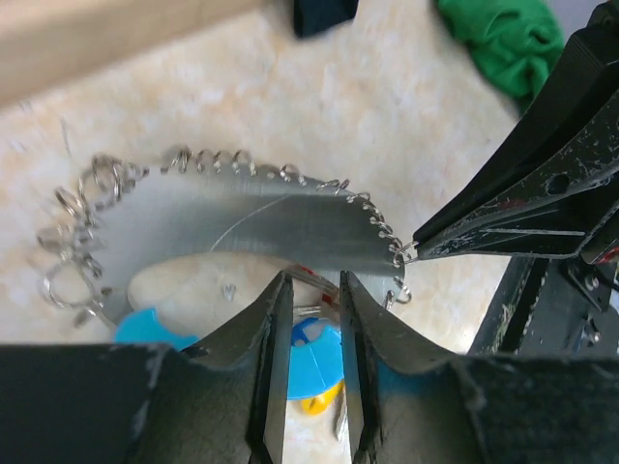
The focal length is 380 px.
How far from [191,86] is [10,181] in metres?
0.116

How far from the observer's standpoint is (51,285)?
0.177 m

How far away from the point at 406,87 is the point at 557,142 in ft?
0.730

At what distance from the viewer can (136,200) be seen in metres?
0.207

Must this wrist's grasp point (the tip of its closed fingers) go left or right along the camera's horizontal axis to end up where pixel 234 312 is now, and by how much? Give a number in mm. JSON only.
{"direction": "left", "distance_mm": 46}

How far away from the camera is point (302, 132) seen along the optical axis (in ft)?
0.906

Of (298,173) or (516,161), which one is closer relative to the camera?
(516,161)

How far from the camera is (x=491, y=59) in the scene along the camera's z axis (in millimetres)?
406

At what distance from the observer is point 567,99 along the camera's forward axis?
144 millimetres

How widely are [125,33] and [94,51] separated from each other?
0.77 inches

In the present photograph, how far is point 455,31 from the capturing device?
408 mm

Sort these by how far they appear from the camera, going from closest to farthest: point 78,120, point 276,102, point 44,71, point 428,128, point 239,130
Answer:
point 44,71
point 78,120
point 239,130
point 276,102
point 428,128

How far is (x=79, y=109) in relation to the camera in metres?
0.206

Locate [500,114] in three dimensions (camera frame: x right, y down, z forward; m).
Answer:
(0.207, -0.132, 0.418)

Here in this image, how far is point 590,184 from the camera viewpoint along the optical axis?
0.452 ft

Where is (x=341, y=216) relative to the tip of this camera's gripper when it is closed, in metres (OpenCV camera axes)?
(0.015, -0.029, 0.074)

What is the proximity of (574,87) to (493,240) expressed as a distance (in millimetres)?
82

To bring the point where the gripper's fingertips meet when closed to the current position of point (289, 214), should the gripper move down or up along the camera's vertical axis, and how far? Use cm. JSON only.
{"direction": "up", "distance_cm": 3.0}

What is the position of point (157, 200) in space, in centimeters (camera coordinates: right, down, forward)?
(-8.8, -1.8, 21.0)

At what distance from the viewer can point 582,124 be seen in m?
0.144

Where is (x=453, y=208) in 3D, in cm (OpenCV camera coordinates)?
(6.9, -1.2, 18.7)

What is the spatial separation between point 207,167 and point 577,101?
7.19 inches

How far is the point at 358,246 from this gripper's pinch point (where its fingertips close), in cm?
7.3

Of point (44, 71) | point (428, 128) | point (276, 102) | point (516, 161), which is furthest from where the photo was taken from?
point (428, 128)

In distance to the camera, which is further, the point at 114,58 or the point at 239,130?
the point at 239,130

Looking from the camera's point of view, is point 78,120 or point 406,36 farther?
point 406,36

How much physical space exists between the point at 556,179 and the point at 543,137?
19 millimetres
